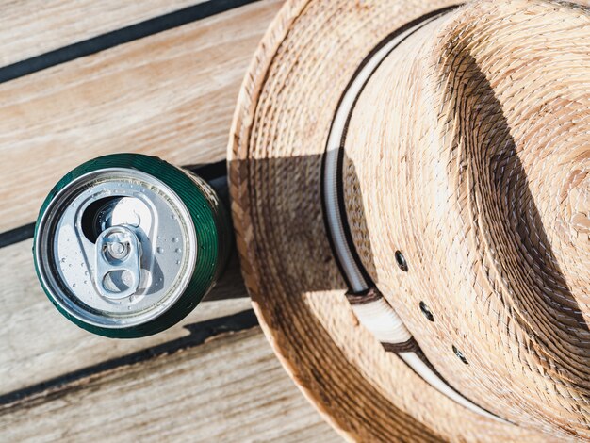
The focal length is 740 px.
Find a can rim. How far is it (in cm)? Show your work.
Position in the image: (195, 218)
Edge pixels: (86, 163), (199, 301)
Span in the image = sqrt((199 - 86)**2 + (301 - 163)**2) = 178 px
Actual span ~ 6.1 cm
Depth = focal length * actual span / span in the image = 740 * 6.1 / 178 = 25.4 cm
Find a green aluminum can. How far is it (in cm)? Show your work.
Position in the image: (129, 244)
Edge pixels: (37, 269), (227, 218)
Span in the image = sqrt((227 - 37)**2 + (269 - 218)**2) = 197 px
Actual span ~ 6.6 cm
Depth = focal length * actual span / span in the image = 740 * 6.6 / 197 = 24.8 cm
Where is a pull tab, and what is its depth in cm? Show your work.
Position in the image: (118, 262)
Edge pixels: (117, 299), (120, 224)
Span in the image = sqrt((120 - 117)**2 + (299 - 224)**2) = 75 px
Actual span ~ 2.4 cm
Depth = focal length * actual span / span in the image = 740 * 2.4 / 75 = 23.7 cm
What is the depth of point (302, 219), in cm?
31.1
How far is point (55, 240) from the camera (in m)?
0.25
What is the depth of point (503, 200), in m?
0.24
